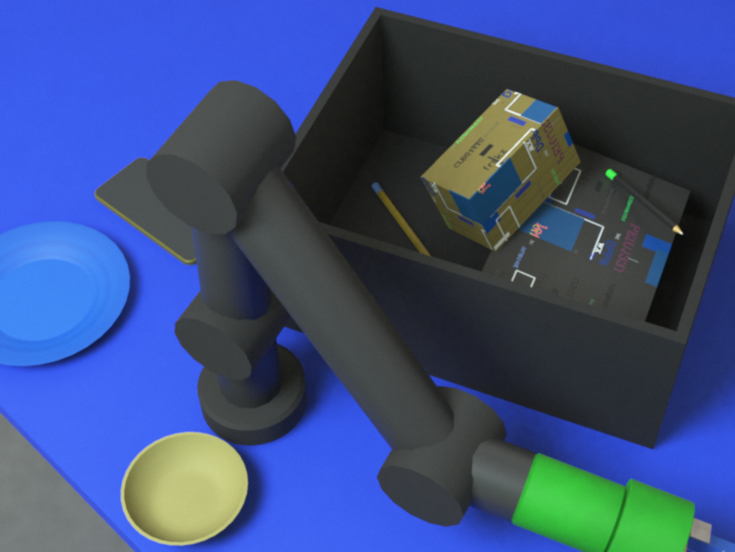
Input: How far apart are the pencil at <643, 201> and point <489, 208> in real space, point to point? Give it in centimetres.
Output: Roughly 17.0 cm
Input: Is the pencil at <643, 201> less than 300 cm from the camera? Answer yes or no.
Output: Yes
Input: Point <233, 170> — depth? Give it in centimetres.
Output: Roughly 87.3 cm
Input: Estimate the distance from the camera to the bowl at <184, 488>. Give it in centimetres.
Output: Roughly 112.9 cm
